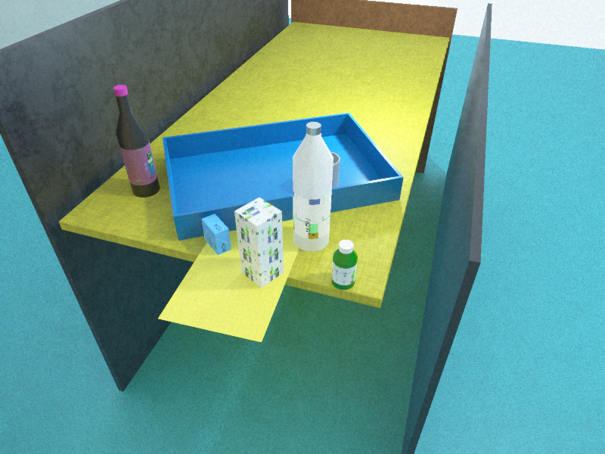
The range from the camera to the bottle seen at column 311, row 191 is 99.4 cm.
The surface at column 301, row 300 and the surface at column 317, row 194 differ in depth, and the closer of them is the surface at column 317, row 194.
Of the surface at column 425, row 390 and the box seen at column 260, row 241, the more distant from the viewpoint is the surface at column 425, row 390.
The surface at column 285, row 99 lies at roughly 176.9 cm from the camera.
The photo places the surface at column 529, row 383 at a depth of 175.0 cm.
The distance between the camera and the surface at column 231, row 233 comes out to 115.8 cm.
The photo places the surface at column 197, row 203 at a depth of 124.8 cm.
